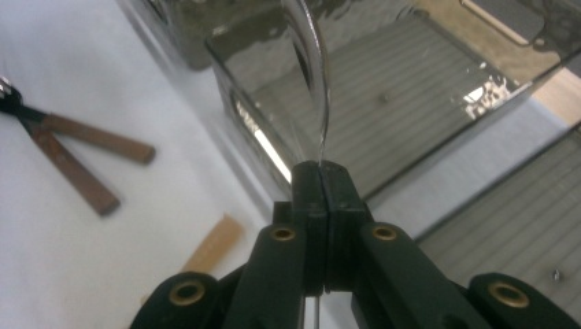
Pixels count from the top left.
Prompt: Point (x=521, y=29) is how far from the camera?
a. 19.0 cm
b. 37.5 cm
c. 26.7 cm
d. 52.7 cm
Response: c.

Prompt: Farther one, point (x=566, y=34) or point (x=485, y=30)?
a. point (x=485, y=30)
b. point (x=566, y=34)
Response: a.

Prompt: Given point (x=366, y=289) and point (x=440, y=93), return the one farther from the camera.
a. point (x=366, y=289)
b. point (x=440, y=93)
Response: b.

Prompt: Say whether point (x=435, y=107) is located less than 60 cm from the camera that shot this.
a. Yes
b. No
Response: a.

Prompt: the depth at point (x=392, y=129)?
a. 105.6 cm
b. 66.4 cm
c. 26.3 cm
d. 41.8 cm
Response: c.

